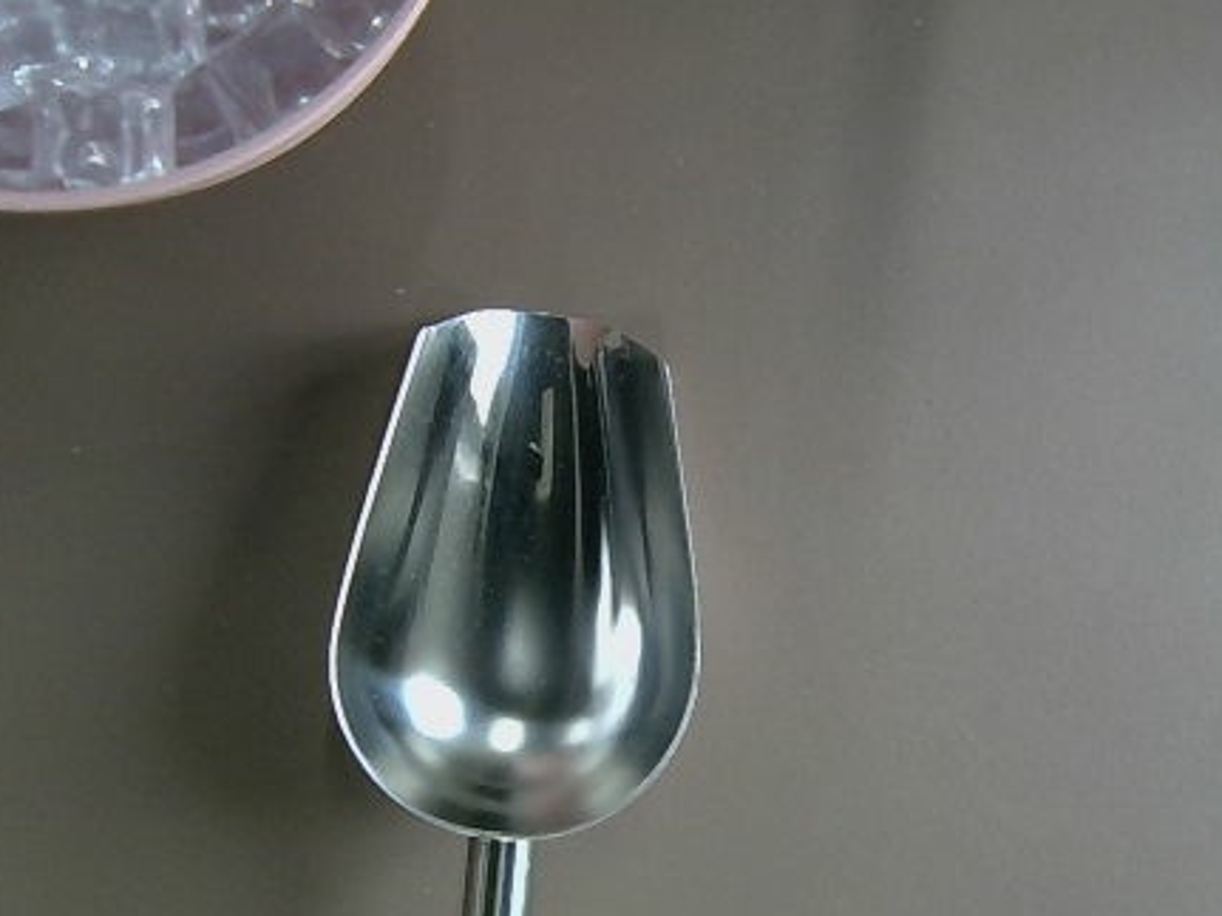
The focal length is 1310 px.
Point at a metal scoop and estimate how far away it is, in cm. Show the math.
Position in the image: (514, 605)
Edge pixels: (336, 712), (645, 787)
Span in the image = √((645 − 336)² + (787 − 712)²) = 318 px
Physical span ≈ 8.3 cm
Depth = focal length × physical span ÷ span in the image = 1310 × 8.3 ÷ 318 = 34.2 cm
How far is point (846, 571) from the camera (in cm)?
40.4
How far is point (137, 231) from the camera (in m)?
0.365
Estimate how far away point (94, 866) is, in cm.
37.7
